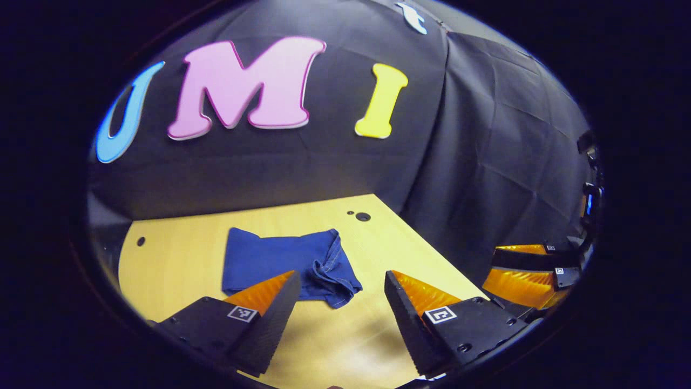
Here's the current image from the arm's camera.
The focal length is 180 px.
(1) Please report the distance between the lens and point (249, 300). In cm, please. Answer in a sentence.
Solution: The camera is separated from point (249, 300) by 7.7 cm.
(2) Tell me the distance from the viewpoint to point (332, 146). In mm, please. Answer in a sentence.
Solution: The estimated depth of point (332, 146) from the camera is 352 mm.
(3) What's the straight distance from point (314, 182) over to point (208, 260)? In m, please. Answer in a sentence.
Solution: From point (314, 182) to point (208, 260) it is 0.307 m.
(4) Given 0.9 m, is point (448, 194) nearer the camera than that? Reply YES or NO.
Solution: YES
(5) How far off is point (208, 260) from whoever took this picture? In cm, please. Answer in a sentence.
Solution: Looking through the camera, point (208, 260) is about 21.8 cm away.
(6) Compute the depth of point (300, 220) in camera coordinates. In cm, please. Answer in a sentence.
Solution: The estimated depth of point (300, 220) from the camera is 36.7 cm.
